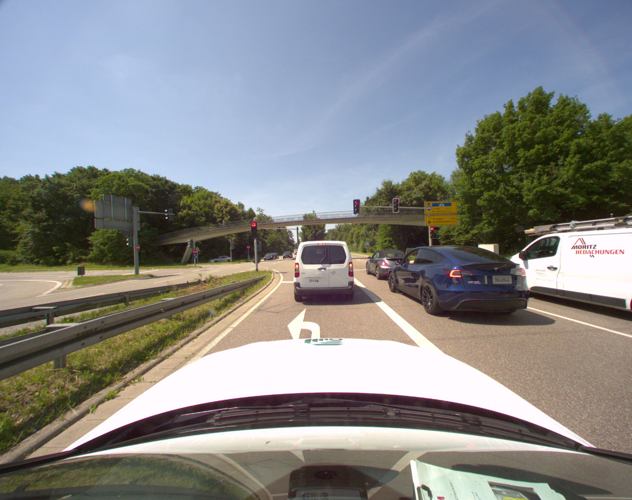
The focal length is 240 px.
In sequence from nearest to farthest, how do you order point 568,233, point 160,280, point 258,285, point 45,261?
point 568,233, point 258,285, point 160,280, point 45,261

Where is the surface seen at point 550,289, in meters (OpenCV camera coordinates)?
(6.14, 1.07, 6.30)

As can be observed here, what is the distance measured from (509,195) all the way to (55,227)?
7127 cm

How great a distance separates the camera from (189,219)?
51.0 meters

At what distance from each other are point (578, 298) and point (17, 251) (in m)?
82.4

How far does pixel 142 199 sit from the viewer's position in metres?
49.3

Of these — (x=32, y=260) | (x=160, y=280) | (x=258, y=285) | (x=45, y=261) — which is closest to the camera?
(x=258, y=285)

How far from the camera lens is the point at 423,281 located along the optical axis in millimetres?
5852

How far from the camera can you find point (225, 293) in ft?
22.5

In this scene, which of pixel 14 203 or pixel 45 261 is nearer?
pixel 45 261

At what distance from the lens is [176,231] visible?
178 ft

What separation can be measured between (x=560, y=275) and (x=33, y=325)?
12592 millimetres

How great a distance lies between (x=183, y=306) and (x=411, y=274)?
18.3 ft

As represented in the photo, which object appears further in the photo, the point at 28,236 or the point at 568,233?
the point at 28,236

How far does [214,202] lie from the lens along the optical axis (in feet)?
200

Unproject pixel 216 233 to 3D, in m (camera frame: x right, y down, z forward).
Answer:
(-19.56, -2.81, 44.43)

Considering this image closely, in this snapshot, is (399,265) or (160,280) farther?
(160,280)

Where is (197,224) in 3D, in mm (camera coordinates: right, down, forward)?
(-27108, -5158, 52121)

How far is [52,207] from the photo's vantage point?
45.2 m

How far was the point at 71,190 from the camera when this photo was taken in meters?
47.7

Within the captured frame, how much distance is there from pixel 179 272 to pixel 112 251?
31078 mm

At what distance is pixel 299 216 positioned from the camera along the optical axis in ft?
126

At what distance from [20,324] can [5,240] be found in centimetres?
7607
